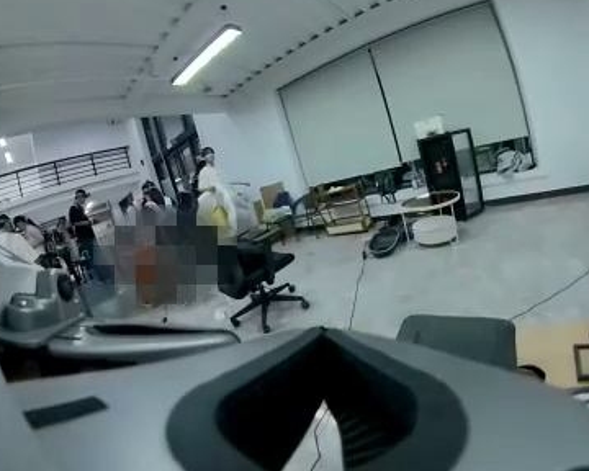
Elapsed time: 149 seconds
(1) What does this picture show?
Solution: It shows a bright indoor room with people on the left, scattered furniture and part of a grey robot gripper up close.
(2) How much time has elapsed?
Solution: 149 seconds
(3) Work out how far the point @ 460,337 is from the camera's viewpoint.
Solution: ~45 cm
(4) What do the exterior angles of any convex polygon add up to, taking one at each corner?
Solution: They add up to 360 degrees.
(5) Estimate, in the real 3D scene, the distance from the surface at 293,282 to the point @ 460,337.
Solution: ~212 cm
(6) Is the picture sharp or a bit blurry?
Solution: A bit blurry
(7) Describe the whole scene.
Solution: A large, pale room is seen at a tilt, with grey gripper parts filling the foreground. A group of people is on the left, partly hidden by a pixelated patch, near a black swivel chair. On the right, small tables and other furniture stand near a wall with large window blinds.
